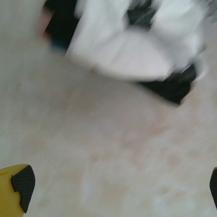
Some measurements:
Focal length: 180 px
[request] pointing at the cream shirt near (x=132, y=50): required horizontal and vertical move
[reply] Roughly 1.5 cm to the right and 3.7 cm up.
[request] What forward distance along the approach axis separates the fingertips from the cream shirt near (x=132, y=50)?
[reply] 19.9 cm ahead.
